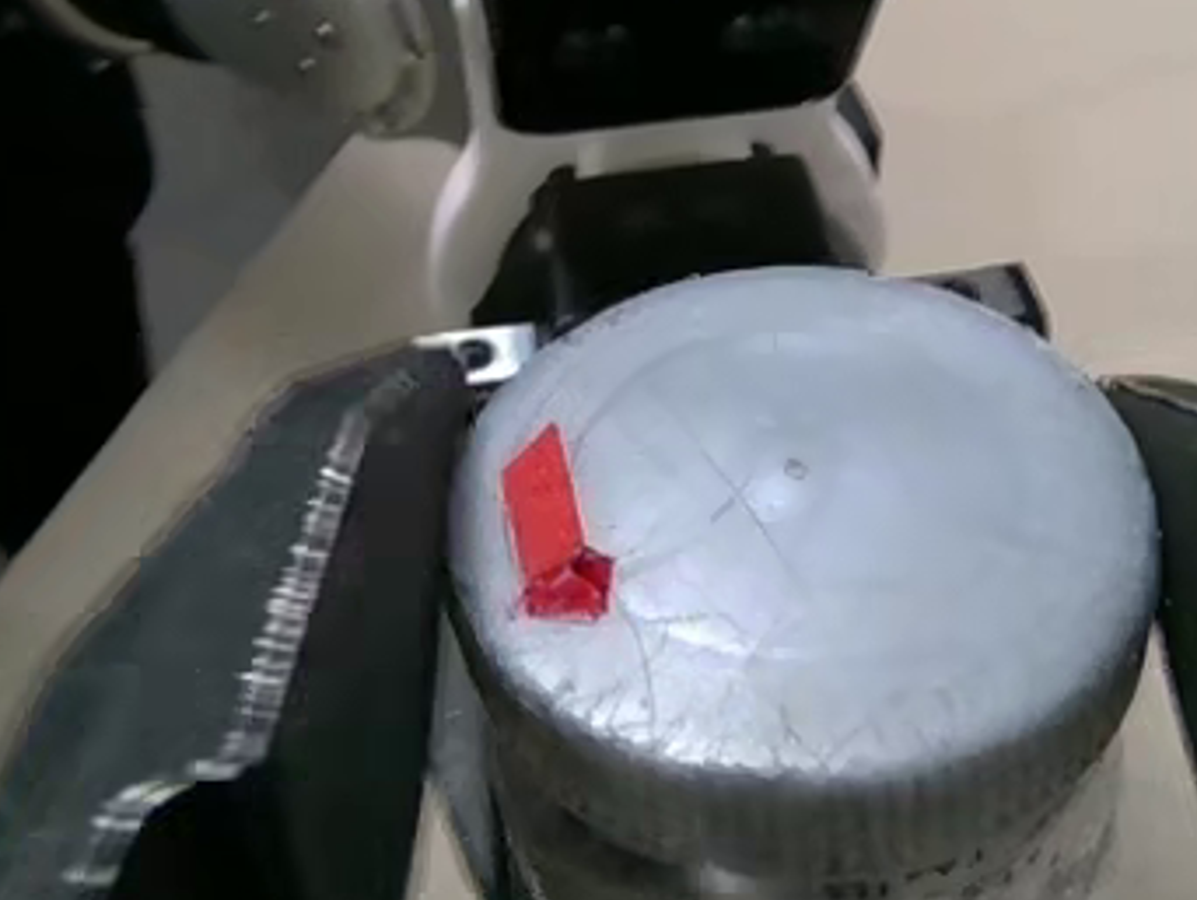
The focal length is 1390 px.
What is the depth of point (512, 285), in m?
0.169
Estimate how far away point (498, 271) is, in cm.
17.3
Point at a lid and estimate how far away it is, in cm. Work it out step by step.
Position in the image: (789, 558)
Endpoints: (453, 574), (1156, 574)
Size in pixels = 1156 - 453 = 703 px
True size ~ 4.5 cm
Distance from the camera = focal length * true size / size in pixels = 1390 * 4.5 / 703 = 8.9 cm
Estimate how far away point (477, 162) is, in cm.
17.2
